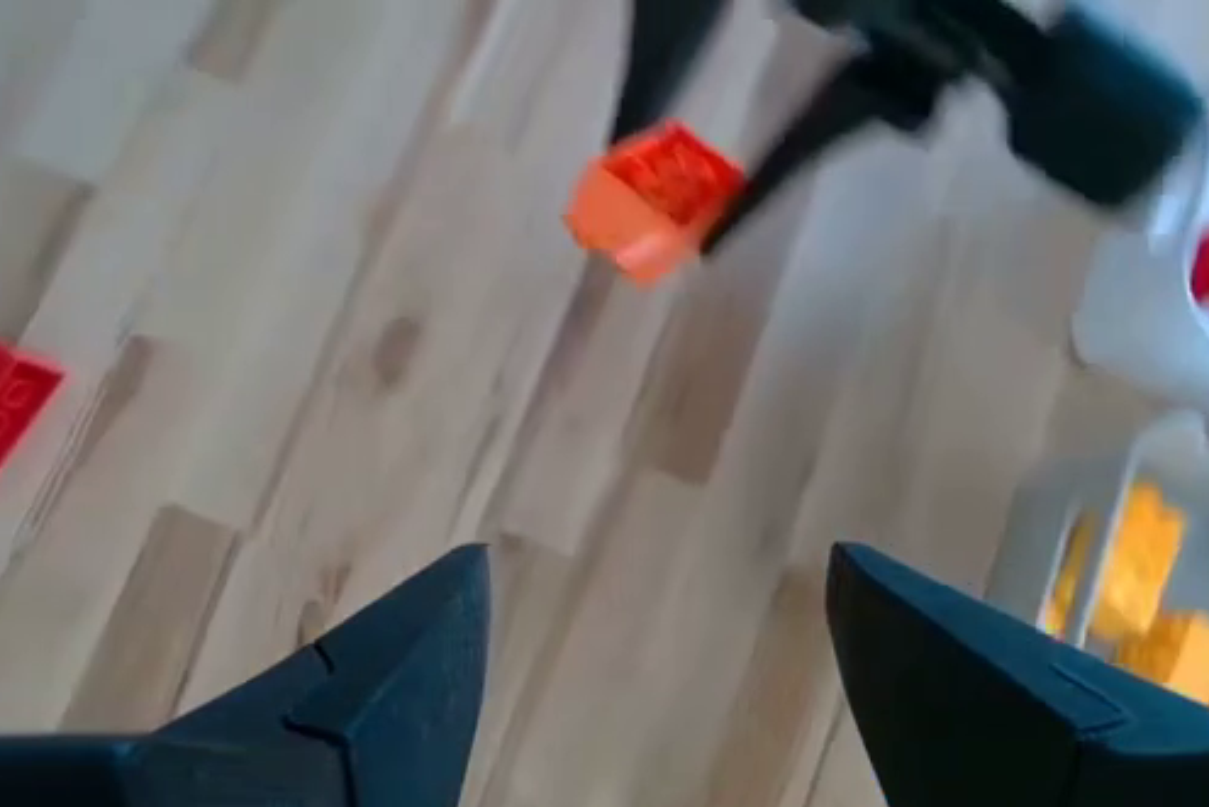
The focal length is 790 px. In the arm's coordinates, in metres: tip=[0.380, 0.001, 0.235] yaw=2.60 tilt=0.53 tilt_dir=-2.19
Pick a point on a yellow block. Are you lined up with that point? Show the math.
Yellow block: pixel (1176, 654)
Where the gripper would land: (590, 577)
Error right in the image: about 0.241 m
Error up in the image: about -0.032 m
Image right, in the arm's axes = (cos(yaw), sin(yaw)) = (cos(2.60), sin(2.60)) = (-0.857, 0.516)
Image up, in the arm's axes = (-sin(yaw), cos(yaw)) = (-0.516, -0.857)
Move = error right * image right + error up * image up = 0.241 * (-0.857, 0.516) + (-0.032) * (-0.516, -0.857) = (-0.190, 0.152) m
New position = tip + move = (0.380, 0.001) + (-0.190, 0.152) = (0.190, 0.153) m
Length of the move = sqrt((-0.190)^2 + 0.152^2) = 0.243 m
Lined up (within 0.02 m)? 0.243 >= 0.02, so no
